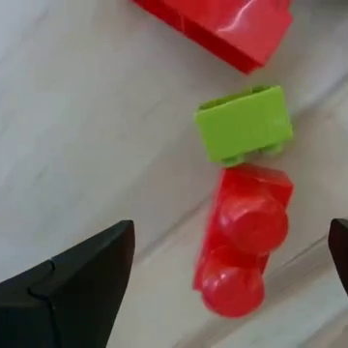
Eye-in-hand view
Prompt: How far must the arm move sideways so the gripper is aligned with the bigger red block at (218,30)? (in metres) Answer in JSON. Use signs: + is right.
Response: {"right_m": -0.006}

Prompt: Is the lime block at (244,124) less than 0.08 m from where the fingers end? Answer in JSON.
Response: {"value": true}

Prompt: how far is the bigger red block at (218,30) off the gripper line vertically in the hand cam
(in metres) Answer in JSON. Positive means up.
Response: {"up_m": 0.065}

